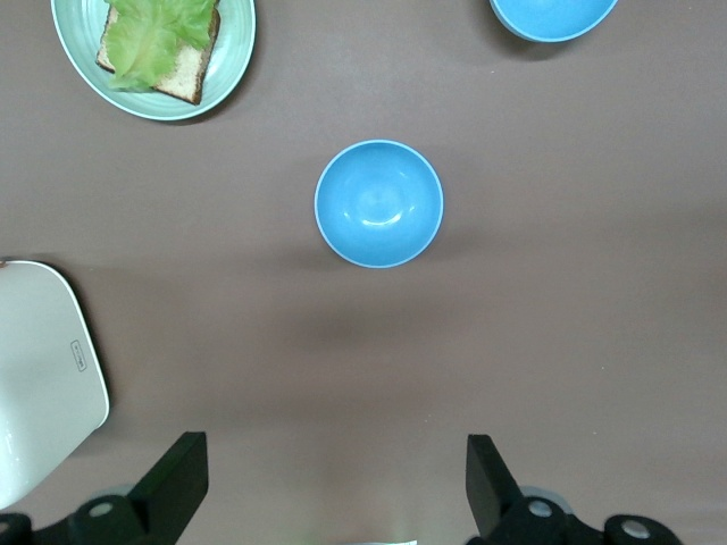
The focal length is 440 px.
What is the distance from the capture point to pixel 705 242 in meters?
0.53

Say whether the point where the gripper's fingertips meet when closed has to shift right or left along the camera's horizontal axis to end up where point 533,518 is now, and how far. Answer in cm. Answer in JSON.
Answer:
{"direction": "right", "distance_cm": 4.8}

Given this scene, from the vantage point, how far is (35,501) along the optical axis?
0.61 metres

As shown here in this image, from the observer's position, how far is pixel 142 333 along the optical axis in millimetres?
547

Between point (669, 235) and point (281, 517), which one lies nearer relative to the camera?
point (669, 235)

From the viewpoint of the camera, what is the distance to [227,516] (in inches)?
24.60

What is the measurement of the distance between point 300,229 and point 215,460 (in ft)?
1.12

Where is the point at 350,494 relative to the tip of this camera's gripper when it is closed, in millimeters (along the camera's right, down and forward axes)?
(-13, 244, 453)

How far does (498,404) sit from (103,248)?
20.84 inches

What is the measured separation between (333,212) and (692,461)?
0.60m

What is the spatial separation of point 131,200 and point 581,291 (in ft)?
1.79

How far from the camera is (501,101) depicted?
0.48m

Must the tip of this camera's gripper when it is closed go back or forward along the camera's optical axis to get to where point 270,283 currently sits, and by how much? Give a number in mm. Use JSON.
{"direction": "forward", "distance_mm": 367}

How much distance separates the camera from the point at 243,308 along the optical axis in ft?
1.77

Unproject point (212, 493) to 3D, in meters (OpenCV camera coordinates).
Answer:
(-0.216, 0.303, 0.613)

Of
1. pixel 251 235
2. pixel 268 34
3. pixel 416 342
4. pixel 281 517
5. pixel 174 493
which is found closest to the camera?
pixel 174 493

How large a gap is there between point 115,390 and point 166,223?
0.24m

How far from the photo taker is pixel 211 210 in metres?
0.51

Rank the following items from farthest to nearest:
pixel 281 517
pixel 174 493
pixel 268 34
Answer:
pixel 281 517
pixel 268 34
pixel 174 493

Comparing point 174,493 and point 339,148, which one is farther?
point 339,148

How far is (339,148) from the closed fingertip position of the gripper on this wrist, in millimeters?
387

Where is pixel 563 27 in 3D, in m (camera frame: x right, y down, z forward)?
(0.198, -0.251, 0.439)

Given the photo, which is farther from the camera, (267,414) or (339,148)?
(267,414)

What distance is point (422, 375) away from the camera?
1.863 ft

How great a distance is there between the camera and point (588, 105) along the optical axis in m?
0.48

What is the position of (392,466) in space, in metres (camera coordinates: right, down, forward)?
(0.035, 0.260, 0.605)

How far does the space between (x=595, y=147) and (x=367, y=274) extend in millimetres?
297
